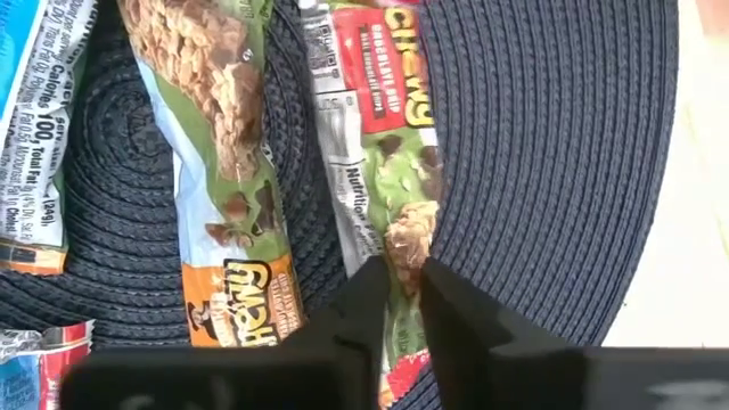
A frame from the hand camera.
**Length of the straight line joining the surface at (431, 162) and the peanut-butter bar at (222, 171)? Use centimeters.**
about 5.5 cm

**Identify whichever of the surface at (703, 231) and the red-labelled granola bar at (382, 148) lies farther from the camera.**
the surface at (703, 231)

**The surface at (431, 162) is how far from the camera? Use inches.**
about 4.0 in

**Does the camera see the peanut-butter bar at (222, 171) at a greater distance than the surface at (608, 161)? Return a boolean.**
false

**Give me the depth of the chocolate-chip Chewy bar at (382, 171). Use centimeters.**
about 9.8 cm

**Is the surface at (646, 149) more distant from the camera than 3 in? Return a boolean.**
true

